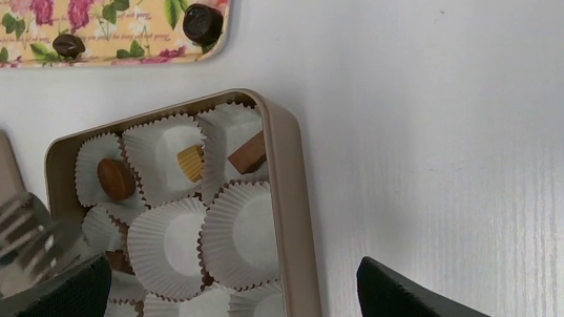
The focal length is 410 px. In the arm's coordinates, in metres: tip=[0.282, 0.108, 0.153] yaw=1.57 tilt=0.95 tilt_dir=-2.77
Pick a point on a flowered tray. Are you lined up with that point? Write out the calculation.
Flowered tray: at (125, 9)
Going straight down, the gripper lands at: (332, 242)
Gap right in the picture ≈ -0.168 m
Gap up in the picture ≈ 0.187 m
Picture right, in the arm's axes = (cos(yaw), sin(yaw)) = (cos(1.57), sin(1.57)) = (0.001, 1.000)
Picture up, in the arm's axes = (-sin(yaw), cos(yaw)) = (-1.000, 0.001)
Move = gap right × picture right + gap up × picture up = -0.168 × (0.001, 1.000) + 0.187 × (-1.000, 0.001) = (-0.187, -0.168) m
Target = tip + move = (0.282, 0.108) + (-0.187, -0.168) = (0.095, -0.060) m
Distance to move = √((-0.187)² + (-0.168)²) = 0.251 m
Lined up (within 0.02 m)? 0.251 ≥ 0.02, so no
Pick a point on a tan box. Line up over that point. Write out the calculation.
Tan box: at (288, 191)
Going straight down, the gripper lands at: (332, 242)
Gap right in the picture ≈ -0.017 m
Gap up in the picture ≈ 0.033 m
Picture right, in the arm's axes = (cos(yaw), sin(yaw)) = (cos(1.57), sin(1.57)) = (0.001, 1.000)
Picture up, in the arm's axes = (-sin(yaw), cos(yaw)) = (-1.000, 0.001)
Move = gap right × picture right + gap up × picture up = -0.017 × (0.001, 1.000) + 0.033 × (-1.000, 0.001) = (-0.033, -0.017) m
Target = tip + move = (0.282, 0.108) + (-0.033, -0.017) = (0.249, 0.091) m
Distance to move = √((-0.033)² + (-0.017)²) = 0.037 m
Already lined up (within 0.02 m)? 0.037 ≥ 0.02, so no
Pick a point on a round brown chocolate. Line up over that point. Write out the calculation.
Round brown chocolate: at (116, 177)
Going straight down, the gripper lands at: (332, 242)
Gap right in the picture ≈ -0.168 m
Gap up in the picture ≈ 0.047 m
Picture right, in the arm's axes = (cos(yaw), sin(yaw)) = (cos(1.57), sin(1.57)) = (0.001, 1.000)
Picture up, in the arm's axes = (-sin(yaw), cos(yaw)) = (-1.000, 0.001)
Move = gap right × picture right + gap up × picture up = -0.168 × (0.001, 1.000) + 0.047 × (-1.000, 0.001) = (-0.047, -0.168) m
Target = tip + move = (0.282, 0.108) + (-0.047, -0.168) = (0.235, -0.060) m
Distance to move = √((-0.047)² + (-0.168)²) = 0.174 m
Already lined up (within 0.02 m)? 0.174 ≥ 0.02, so no
